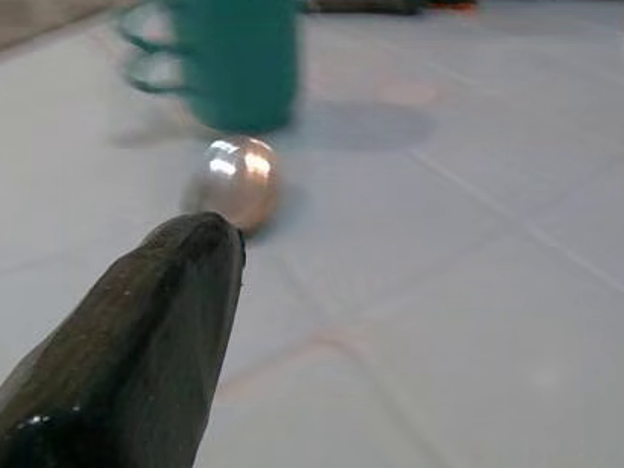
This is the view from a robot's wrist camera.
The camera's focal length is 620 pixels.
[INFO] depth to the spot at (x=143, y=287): 3 inches
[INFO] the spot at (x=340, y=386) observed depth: 8 inches
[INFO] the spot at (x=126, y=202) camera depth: 12 inches
